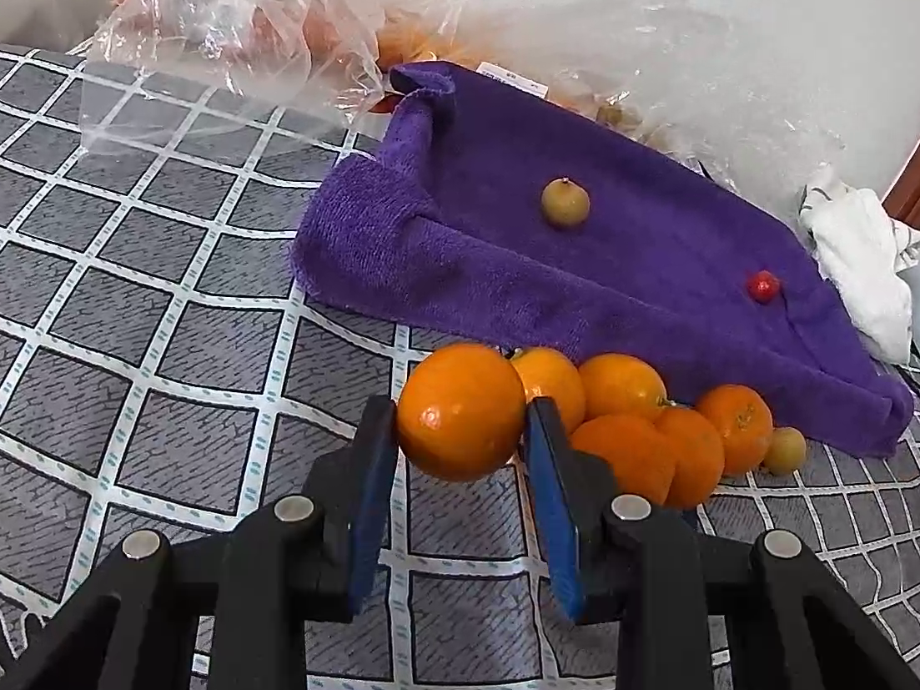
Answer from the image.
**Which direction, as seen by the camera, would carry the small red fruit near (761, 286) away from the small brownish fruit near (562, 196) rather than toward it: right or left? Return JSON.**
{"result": "right"}

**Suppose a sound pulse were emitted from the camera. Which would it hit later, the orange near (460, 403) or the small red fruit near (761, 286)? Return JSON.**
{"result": "the small red fruit"}

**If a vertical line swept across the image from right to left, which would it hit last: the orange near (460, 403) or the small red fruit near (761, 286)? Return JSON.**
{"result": "the orange"}

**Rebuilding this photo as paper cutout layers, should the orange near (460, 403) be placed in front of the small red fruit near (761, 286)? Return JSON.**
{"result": "yes"}

